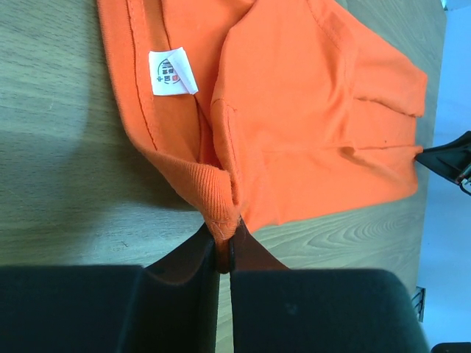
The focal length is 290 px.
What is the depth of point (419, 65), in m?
0.581
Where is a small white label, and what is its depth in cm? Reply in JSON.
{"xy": [172, 77], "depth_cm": 17.4}
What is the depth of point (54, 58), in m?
0.131
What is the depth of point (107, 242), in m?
0.157
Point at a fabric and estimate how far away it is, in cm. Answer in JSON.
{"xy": [296, 128], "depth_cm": 26.8}
